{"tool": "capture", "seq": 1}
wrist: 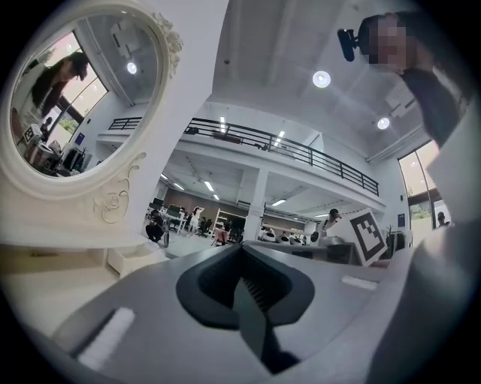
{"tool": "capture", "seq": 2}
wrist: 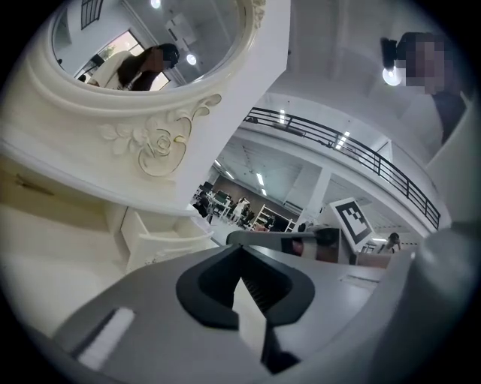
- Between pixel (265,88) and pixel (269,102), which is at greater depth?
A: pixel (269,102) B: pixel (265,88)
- A
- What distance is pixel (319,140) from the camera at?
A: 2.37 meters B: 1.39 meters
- A
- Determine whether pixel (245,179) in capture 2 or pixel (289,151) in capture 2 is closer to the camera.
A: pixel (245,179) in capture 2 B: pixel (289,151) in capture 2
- B
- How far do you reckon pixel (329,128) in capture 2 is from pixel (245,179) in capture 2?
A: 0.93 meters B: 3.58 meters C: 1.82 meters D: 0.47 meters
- B
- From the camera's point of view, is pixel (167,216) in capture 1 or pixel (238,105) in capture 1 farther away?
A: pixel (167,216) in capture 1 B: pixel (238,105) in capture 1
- A
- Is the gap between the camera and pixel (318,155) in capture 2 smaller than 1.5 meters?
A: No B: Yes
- A
